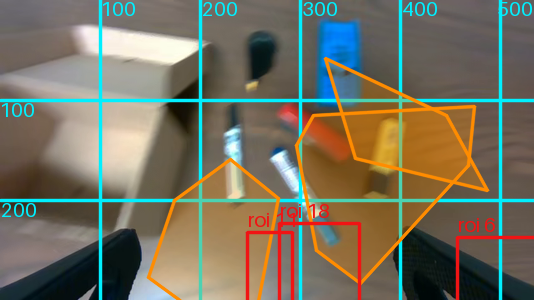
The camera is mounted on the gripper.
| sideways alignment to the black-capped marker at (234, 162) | Left by 40 mm |
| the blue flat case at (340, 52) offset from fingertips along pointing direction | 335 mm |
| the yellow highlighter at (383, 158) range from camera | 348 mm |
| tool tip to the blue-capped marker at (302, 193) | 249 mm |
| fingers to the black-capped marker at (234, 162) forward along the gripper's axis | 238 mm |
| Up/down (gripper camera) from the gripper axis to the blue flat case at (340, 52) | Up |
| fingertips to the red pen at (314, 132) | 260 mm |
